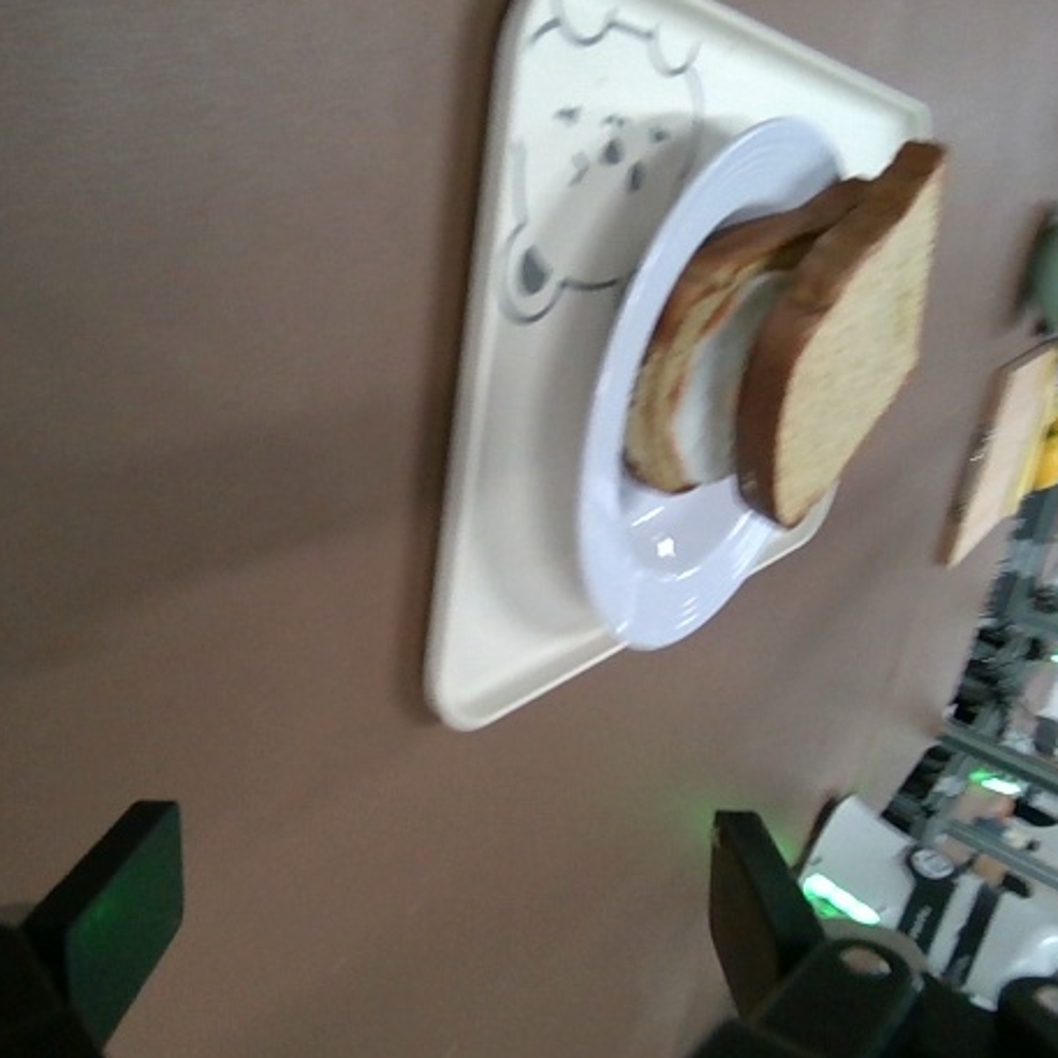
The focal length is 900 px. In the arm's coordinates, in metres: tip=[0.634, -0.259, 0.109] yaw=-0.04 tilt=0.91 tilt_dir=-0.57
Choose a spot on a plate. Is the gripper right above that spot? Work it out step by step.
Plate: at (665, 556)
Spot straight below the gripper: (140, 625)
Gap right in the image: about 0.226 m
Gap up in the image: about -0.078 m (measured in the arm's xy plane; from this camera angle, the point appears above the landing spot)
Image right, in the arm's axes = (cos(yaw), sin(yaw)) = (cos(-0.04), sin(-0.04)) = (0.999, -0.040)
Image up, in the arm's axes = (-sin(yaw), cos(yaw)) = (0.040, 0.999)
Move = gap right * image right + gap up * image up = 0.226 * (0.999, -0.040) + (-0.078) * (0.040, 0.999) = (0.223, -0.087) m
Goal = tip + move = (0.634, -0.259) + (0.223, -0.087) = (0.857, -0.346) m
Length of the move = sqrt(0.223^2 + (-0.087)^2) = 0.239 m
Lined up (within 0.02 m)? 0.239 >= 0.02, so no
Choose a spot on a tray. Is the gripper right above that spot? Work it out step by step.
Tray: at (623, 77)
Spot straight below the gripper: (140, 625)
Gap right in the image: about 0.203 m
Gap up in the image: about 0.118 m
Image right, in the arm's axes = (cos(yaw), sin(yaw)) = (cos(-0.04), sin(-0.04)) = (0.999, -0.040)
Image up, in the arm's axes = (-sin(yaw), cos(yaw)) = (0.040, 0.999)
Move = gap right * image right + gap up * image up = 0.203 * (0.999, -0.040) + 0.118 * (0.040, 0.999) = (0.208, 0.110) m
Goal = tip + move = (0.634, -0.259) + (0.208, 0.110) = (0.842, -0.149) m
Length of the move = sqrt(0.208^2 + 0.110^2) = 0.235 m
Lined up (within 0.02 m)? 0.235 >= 0.02, so no
